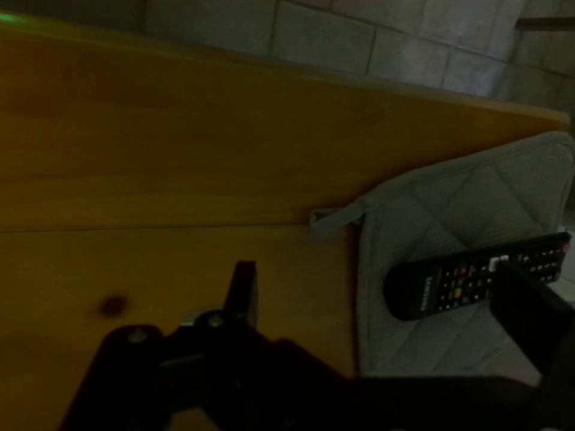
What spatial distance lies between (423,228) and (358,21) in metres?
1.032

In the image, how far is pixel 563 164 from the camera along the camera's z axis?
0.331 meters

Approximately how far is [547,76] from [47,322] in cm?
175.2

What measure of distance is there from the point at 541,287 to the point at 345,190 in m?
0.146

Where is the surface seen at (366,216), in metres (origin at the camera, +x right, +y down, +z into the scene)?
(0.048, 0.001, 0.266)

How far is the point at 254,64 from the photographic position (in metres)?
0.212

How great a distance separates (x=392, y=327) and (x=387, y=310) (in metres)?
0.017

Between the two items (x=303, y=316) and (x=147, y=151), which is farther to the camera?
(x=303, y=316)

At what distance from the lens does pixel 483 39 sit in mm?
1351

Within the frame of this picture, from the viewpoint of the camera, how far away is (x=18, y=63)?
0.560 feet

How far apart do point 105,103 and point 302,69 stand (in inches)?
3.81

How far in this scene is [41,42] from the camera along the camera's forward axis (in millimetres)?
171

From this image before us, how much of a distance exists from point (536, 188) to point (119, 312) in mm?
301

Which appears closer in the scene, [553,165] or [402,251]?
[402,251]

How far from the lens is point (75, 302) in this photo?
21.6 centimetres

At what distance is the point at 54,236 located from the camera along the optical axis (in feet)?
0.660

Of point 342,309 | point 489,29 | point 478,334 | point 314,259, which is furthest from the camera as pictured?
point 489,29

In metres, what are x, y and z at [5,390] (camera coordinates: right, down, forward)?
(-0.136, 0.085, 0.214)

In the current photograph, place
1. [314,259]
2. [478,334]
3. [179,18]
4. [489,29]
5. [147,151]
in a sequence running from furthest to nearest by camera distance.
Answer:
[489,29] > [179,18] > [478,334] > [314,259] > [147,151]

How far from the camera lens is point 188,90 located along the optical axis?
20.2 cm

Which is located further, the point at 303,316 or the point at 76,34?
the point at 303,316

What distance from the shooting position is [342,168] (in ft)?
0.850

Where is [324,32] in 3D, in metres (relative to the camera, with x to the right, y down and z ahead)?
(0.097, -0.479, 1.152)
